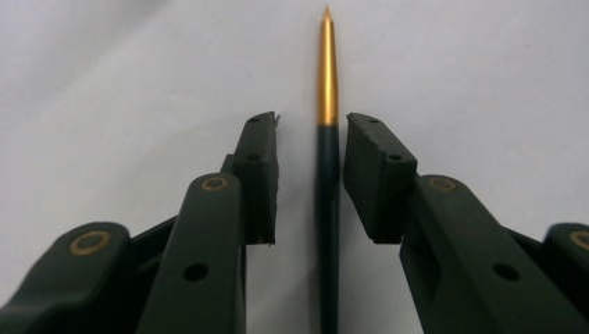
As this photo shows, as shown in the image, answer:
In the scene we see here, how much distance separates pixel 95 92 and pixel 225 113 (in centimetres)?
4.6

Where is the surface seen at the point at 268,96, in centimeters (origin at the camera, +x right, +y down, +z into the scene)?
(-0.9, -2.5, 10.8)

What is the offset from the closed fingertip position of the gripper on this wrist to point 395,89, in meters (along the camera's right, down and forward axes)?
(0.032, -0.024, 0.002)

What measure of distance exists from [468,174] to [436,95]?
32mm

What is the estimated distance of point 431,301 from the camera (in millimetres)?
64

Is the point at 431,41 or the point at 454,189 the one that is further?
the point at 431,41

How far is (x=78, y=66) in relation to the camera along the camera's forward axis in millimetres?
104

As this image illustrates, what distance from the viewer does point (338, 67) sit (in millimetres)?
109

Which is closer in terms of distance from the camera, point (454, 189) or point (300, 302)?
point (454, 189)

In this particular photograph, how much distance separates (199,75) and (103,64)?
33 mm

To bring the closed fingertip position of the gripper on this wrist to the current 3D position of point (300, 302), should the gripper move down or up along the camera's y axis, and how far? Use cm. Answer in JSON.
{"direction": "down", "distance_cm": 5.5}

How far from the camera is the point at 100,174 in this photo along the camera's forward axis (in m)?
0.11

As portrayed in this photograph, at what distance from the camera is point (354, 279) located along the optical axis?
0.367ft

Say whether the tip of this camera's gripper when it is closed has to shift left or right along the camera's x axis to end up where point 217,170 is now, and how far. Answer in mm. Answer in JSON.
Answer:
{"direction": "left", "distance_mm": 32}

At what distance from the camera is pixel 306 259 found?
0.11m

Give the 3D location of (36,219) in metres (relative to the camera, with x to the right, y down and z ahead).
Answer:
(-0.091, 0.018, 0.106)

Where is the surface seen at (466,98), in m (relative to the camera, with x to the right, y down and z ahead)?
(0.064, -0.026, 0.111)

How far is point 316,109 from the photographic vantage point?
0.358ft

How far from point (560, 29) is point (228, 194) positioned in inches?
5.32

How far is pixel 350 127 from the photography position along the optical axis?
93 mm

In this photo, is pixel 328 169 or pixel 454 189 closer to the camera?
pixel 454 189

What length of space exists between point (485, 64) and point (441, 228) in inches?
3.25

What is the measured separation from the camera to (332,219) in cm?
10.8

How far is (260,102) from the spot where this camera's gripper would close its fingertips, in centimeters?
2.5

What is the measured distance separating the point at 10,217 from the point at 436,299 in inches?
5.37
